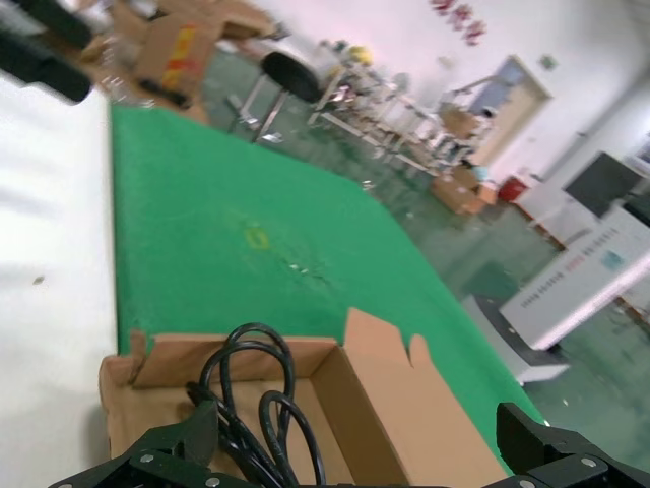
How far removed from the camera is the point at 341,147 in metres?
4.53

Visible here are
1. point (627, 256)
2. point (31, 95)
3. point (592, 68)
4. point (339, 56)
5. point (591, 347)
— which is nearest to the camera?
point (31, 95)

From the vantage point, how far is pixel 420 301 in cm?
67.8

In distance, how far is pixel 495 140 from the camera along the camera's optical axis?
6261 mm

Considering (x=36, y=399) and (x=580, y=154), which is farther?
(x=580, y=154)

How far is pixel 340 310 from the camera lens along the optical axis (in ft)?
1.71

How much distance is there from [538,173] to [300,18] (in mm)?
4809

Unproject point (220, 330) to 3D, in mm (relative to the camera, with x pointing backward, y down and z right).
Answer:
(-379, 81, -101)

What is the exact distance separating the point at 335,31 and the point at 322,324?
4906 mm

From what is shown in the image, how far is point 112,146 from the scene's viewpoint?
1.679 feet

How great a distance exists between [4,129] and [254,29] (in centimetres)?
185.0

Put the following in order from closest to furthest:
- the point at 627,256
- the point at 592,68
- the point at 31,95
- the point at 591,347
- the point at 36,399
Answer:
the point at 36,399
the point at 31,95
the point at 627,256
the point at 591,347
the point at 592,68

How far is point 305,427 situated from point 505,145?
6.94 m

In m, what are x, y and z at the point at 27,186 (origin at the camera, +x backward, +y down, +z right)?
(-0.386, -0.059, -0.294)

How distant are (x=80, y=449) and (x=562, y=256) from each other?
7.777 feet

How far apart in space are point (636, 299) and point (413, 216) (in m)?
3.38

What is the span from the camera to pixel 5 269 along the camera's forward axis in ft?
1.01

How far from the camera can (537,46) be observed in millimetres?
5404

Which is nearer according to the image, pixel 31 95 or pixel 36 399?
pixel 36 399

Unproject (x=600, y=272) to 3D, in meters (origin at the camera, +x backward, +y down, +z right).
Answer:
(-2.007, 0.136, 1.394)

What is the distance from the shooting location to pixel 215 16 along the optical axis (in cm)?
161.7

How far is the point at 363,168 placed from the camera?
4.37 metres

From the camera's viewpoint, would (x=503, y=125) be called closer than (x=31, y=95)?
No
